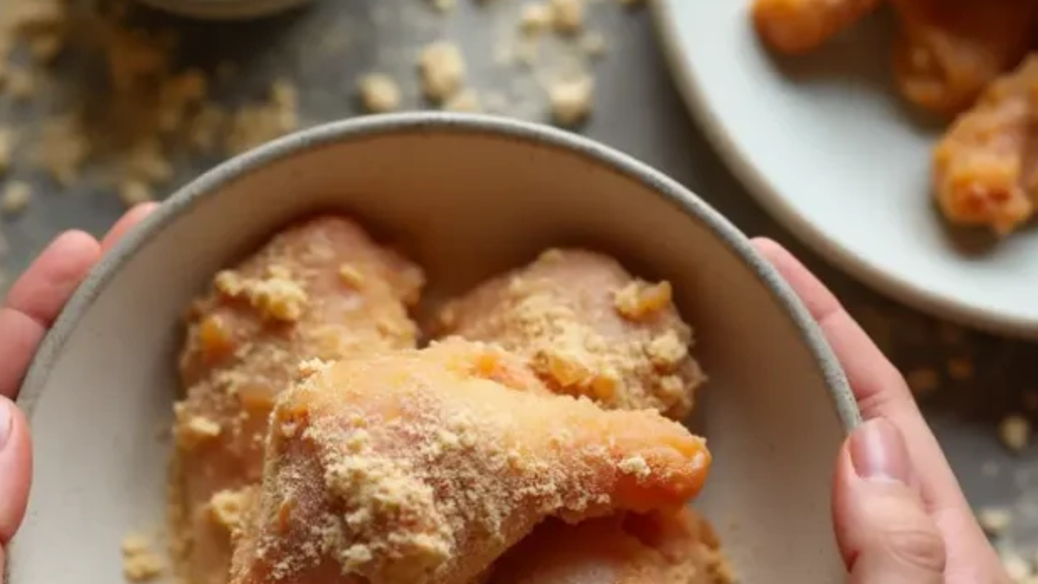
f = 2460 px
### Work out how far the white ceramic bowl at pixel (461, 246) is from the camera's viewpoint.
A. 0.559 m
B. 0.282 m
A

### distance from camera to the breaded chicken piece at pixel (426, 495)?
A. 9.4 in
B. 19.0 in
B

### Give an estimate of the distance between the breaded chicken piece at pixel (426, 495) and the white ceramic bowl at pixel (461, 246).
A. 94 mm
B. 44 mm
A

